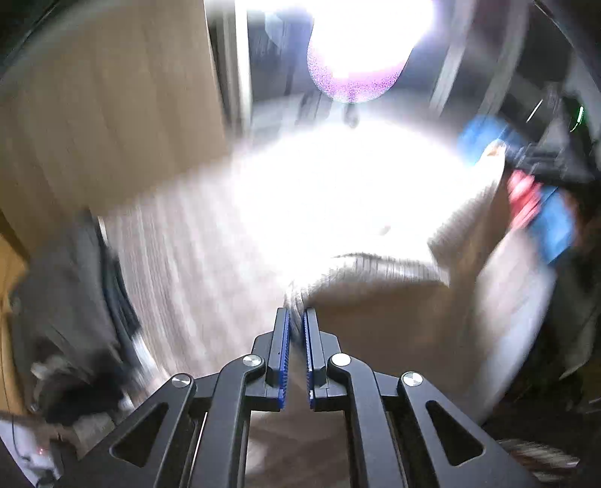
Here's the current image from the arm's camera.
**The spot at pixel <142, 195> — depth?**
38.3 centimetres

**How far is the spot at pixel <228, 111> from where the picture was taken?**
45.9 centimetres

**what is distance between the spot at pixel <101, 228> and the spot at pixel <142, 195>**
11.4 centimetres

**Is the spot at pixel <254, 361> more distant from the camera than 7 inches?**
no

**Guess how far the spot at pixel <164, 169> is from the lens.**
37.6 centimetres

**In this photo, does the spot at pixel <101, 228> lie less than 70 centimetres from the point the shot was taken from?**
yes

